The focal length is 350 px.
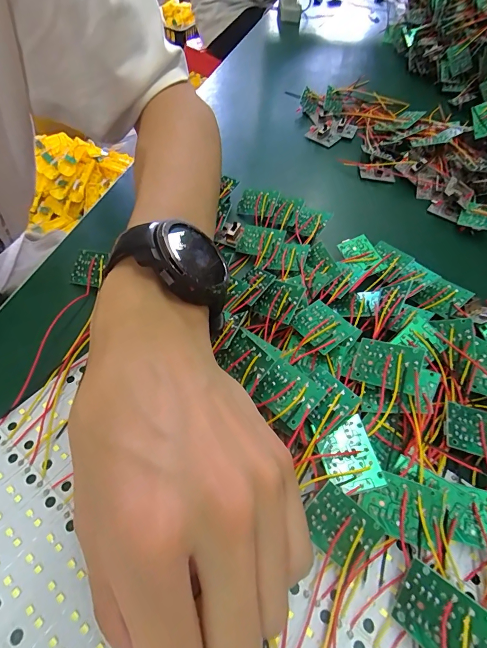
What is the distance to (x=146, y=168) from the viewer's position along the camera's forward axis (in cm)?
22.3

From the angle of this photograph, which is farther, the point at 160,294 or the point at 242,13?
the point at 242,13

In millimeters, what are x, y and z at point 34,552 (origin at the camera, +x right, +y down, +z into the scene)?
(-94, 103, 156)

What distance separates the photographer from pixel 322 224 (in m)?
0.286

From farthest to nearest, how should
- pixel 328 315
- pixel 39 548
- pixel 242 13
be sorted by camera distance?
pixel 242 13, pixel 328 315, pixel 39 548

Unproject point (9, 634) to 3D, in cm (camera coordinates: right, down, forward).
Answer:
(-9.4, 12.5, 14.0)

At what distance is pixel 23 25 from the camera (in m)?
0.218

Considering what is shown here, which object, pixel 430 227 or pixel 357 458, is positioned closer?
pixel 357 458

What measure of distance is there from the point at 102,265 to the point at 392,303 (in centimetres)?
19.8

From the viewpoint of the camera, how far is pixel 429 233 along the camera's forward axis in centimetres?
34.1

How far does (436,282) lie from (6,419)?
0.292 meters

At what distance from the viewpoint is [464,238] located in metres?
0.321

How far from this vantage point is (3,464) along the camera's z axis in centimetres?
17.6

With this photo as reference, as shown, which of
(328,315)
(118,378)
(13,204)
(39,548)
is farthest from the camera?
(13,204)

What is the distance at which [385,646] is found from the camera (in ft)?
0.481

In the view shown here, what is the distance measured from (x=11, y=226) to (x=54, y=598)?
30.9cm

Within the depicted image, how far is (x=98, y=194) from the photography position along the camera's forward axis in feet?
3.962

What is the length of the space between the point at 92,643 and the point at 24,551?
4.8 centimetres

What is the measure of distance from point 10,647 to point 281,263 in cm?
24.3

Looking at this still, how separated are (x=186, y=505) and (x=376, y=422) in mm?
124

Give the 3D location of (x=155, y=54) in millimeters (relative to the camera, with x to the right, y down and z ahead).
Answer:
(-66, -202, 257)

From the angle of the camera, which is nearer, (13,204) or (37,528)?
(37,528)

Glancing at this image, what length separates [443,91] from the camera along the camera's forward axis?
20.59 inches
